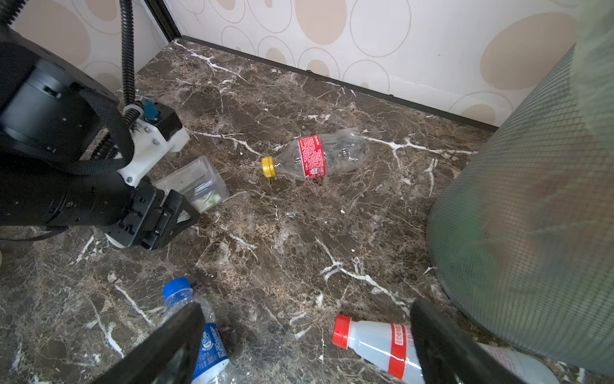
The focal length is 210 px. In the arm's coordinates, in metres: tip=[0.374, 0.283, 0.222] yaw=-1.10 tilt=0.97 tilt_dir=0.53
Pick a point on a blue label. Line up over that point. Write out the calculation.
Blue label: pixel (212, 354)
Spot straight below the gripper: (317, 313)
Offset right in the picture ≈ -0.112 m
Offset up in the picture ≈ -0.034 m
Picture right, in the arm's axes = (cos(yaw), sin(yaw)) = (cos(-1.10), sin(-1.10)) = (0.454, -0.891)
Picture up, in the arm's axes = (-sin(yaw), cos(yaw)) = (0.891, 0.454)
Move = offset right * picture right + offset up * picture up = -0.112 * (0.454, -0.891) + (-0.034) * (0.891, 0.454) = (-0.081, 0.084) m
New position = tip + move = (0.374, 0.283) + (-0.081, 0.084) = (0.293, 0.367) m
Distance to move = sqrt((-0.081)^2 + 0.084^2) = 0.117 m
Lined up before the move (within 0.02 m)? 0.117 >= 0.02, so no
